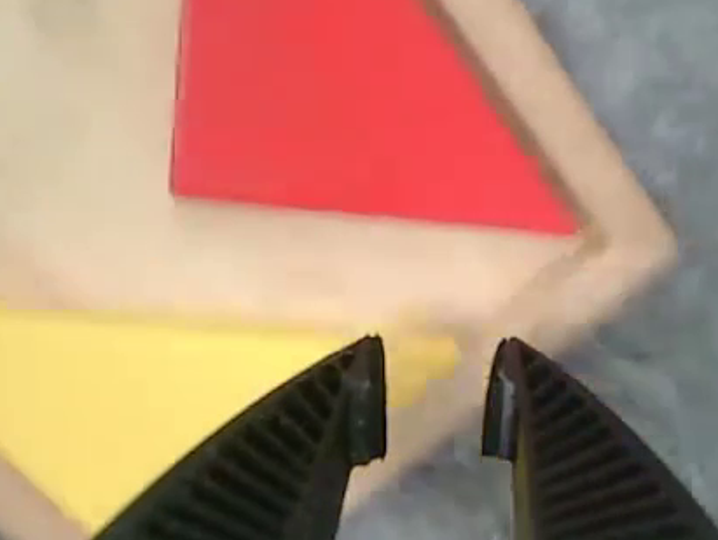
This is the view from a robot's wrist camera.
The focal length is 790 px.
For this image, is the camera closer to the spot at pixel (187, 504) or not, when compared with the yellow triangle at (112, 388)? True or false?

True.

